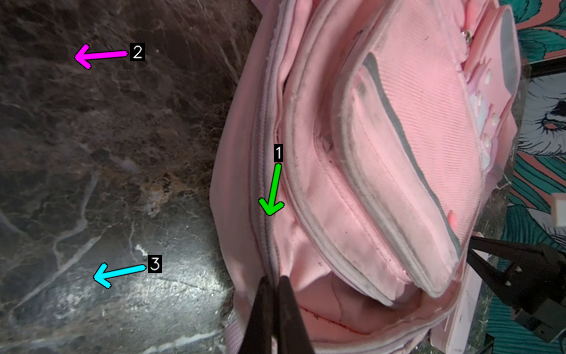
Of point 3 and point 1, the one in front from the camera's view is point 1.
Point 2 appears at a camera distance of 10.0 centimeters.
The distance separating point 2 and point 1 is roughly 12.4 centimeters.
